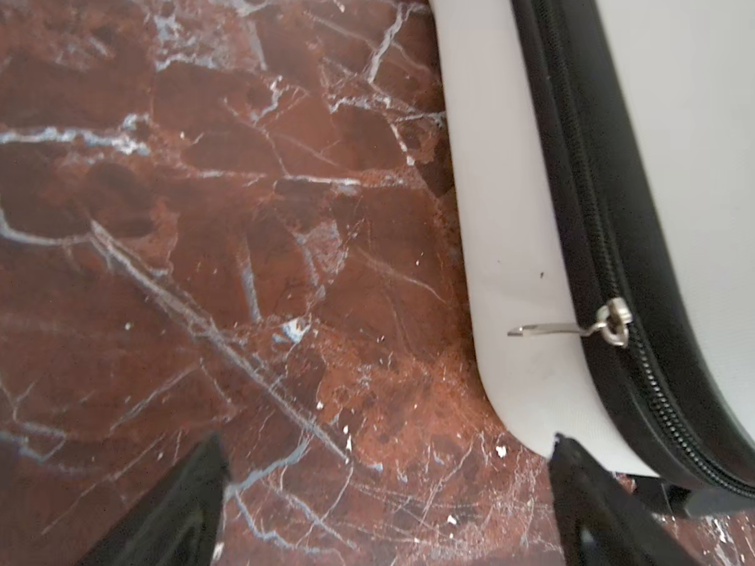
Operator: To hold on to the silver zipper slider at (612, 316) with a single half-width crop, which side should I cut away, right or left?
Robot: left
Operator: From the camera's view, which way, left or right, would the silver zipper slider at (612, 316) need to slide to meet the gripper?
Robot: left
